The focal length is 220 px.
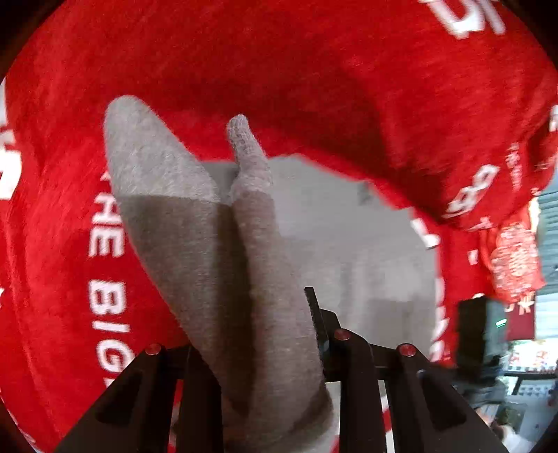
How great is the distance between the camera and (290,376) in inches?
2.43

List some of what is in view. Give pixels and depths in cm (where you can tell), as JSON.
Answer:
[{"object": "dark box", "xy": [477, 327]}, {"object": "grey garment", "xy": [226, 265], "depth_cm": 7.5}, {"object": "red cloth", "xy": [314, 69], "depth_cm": 12.8}]

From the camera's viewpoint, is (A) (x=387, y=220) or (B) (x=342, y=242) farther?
(A) (x=387, y=220)

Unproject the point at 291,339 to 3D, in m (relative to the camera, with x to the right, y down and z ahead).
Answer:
(0.003, 0.034, 0.067)

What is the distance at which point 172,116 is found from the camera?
161mm

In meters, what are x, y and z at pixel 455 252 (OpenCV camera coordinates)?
(0.523, 0.044, 0.491)

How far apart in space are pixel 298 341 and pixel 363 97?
0.19 m

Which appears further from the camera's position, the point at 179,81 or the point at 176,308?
the point at 179,81

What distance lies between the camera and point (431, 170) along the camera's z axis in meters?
0.25

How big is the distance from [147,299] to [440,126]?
1.157 feet

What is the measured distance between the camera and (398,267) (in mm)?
282

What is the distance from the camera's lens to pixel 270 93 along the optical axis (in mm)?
151

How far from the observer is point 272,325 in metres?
0.07

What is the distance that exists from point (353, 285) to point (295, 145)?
16.9 centimetres

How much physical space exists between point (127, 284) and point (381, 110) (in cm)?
28.1

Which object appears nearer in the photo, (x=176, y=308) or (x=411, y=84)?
(x=176, y=308)

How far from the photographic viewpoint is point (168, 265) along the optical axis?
2.72 inches

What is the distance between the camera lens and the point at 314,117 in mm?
181
